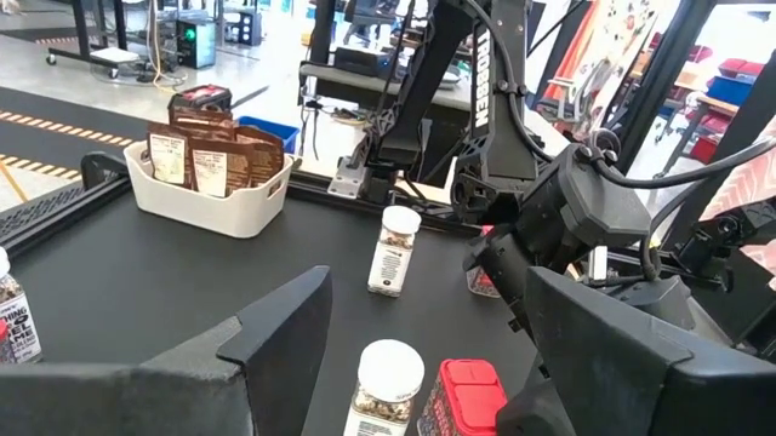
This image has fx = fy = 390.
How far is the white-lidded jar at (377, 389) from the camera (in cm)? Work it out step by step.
Actual size: about 3.9 cm
Endpoints: (356, 385), (413, 398)
Size in pixels = sqrt((413 - 356)^2 + (398 - 385)^2) = 58 px
Distance = focal length * actual size / size in pixels = 390 * 3.9 / 58 = 26.2 cm
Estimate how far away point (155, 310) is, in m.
0.399
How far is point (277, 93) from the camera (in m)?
4.083
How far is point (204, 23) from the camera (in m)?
4.452
